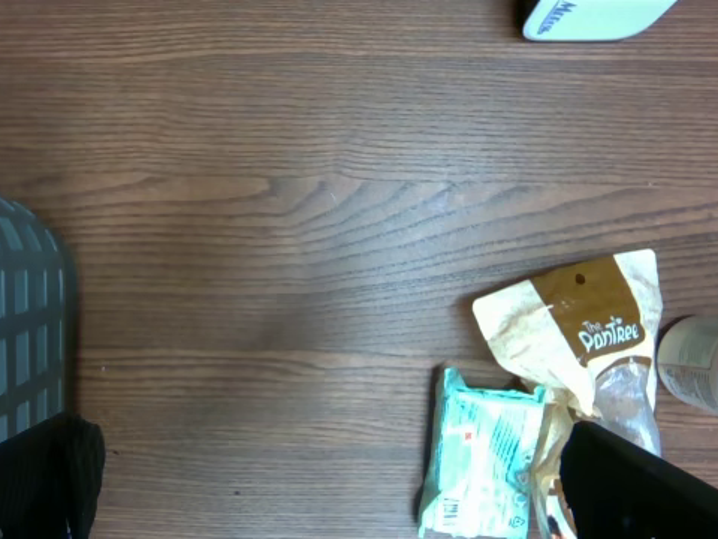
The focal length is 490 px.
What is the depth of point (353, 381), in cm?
35.0
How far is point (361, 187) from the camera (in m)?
0.347
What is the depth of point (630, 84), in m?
0.351
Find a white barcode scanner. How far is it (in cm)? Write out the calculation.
Pixel: (626, 23)
Endpoints: (525, 20), (654, 20)
Span in pixels = 654 - 525 = 129 px
Real span ~ 8.5 cm
Depth = focal length * real span / span in pixels = 490 * 8.5 / 129 = 32.3 cm
